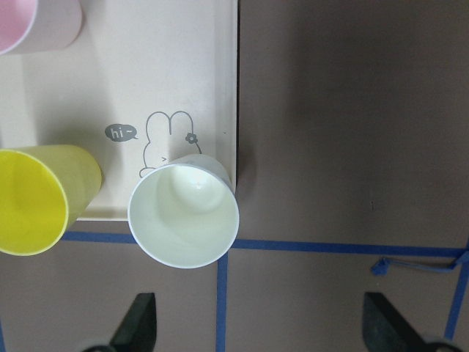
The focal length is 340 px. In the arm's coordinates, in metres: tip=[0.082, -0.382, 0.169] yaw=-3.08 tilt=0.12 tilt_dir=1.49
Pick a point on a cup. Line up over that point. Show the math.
Cup: at (31, 175)
Going straight down, the gripper lands at: (253, 198)
Error right in the image ≈ -0.187 m
Error up in the image ≈ 0.032 m
Image right, in the arm's axes = (cos(yaw), sin(yaw)) = (cos(-3.08), sin(-3.08)) = (-0.998, -0.062)
Image up, in the arm's axes = (-sin(yaw), cos(yaw)) = (0.062, -0.998)
Move = error right × image right + error up × image up = -0.187 × (-0.998, -0.062) + 0.032 × (0.062, -0.998) = (0.189, -0.020) m
Goal = tip + move = (0.082, -0.382) + (0.189, -0.020) = (0.271, -0.402) m
Distance to move = √(0.189² + (-0.020)²) = 0.190 m
Already lined up (within 0.02 m)? 0.190 ≥ 0.02, so no
